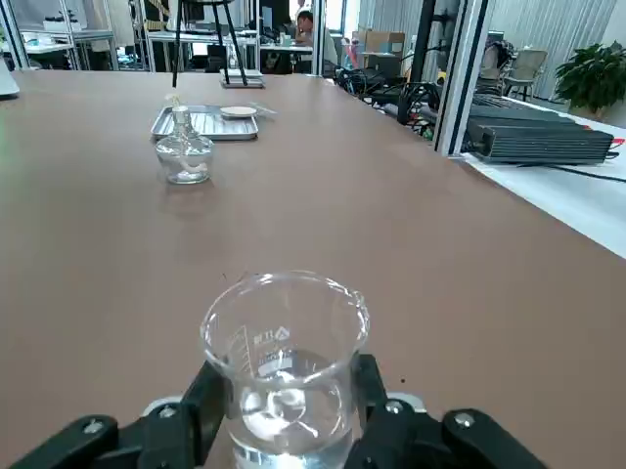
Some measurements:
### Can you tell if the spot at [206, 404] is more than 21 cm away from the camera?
No

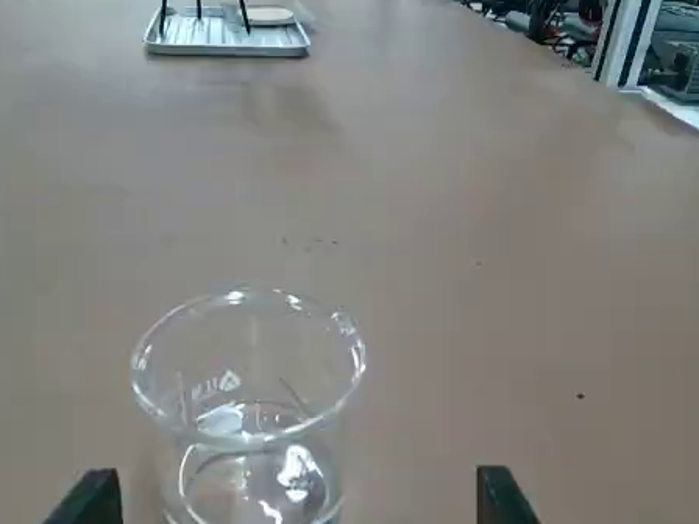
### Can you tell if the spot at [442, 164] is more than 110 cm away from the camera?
No

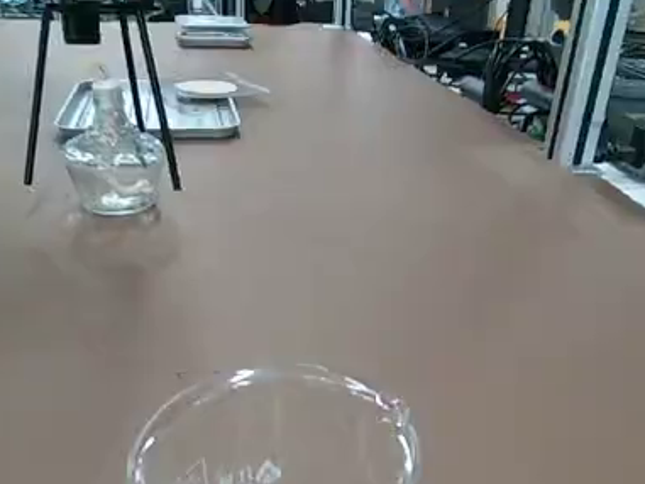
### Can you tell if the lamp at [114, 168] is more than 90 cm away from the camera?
No

